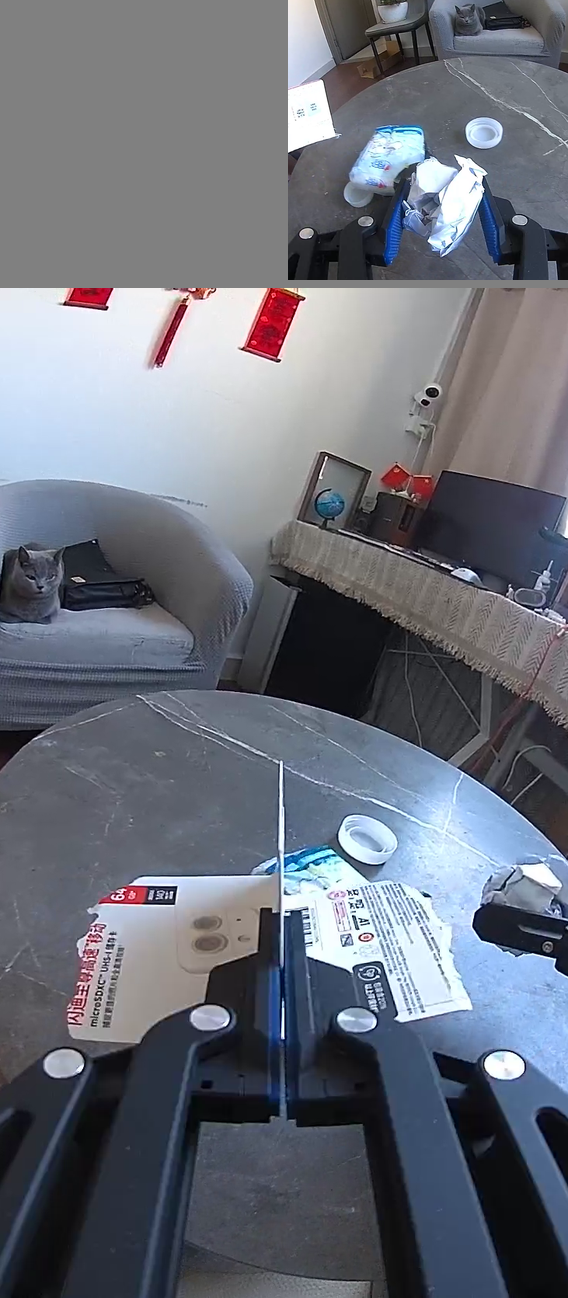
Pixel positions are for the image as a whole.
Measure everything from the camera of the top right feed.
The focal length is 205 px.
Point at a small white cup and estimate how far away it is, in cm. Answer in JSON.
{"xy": [357, 194], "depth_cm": 18.6}
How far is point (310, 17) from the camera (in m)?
1.65
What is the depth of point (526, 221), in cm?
7.2
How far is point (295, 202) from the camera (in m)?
0.18
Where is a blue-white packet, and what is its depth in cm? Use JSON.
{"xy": [389, 159], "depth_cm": 16.9}
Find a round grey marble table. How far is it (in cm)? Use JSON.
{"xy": [525, 110], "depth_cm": 25.0}
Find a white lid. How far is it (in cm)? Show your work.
Position in the image: (484, 133)
Edges: (465, 133), (503, 133)
Apparent size = 503 - 465 = 38 px
Real size: about 4.2 cm
Distance = focal length * real size / apparent size = 205 * 4.2 / 38 = 22.7 cm
